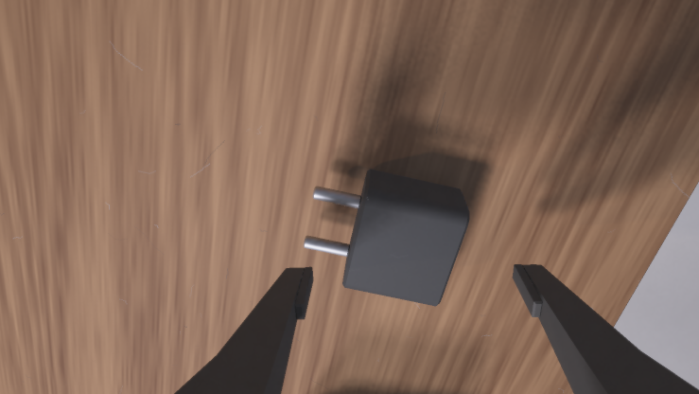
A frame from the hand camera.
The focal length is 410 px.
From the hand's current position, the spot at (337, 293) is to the left.
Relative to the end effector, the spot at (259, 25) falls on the left.
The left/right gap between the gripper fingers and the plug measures 0.4 cm to the left.
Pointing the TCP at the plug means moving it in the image up.
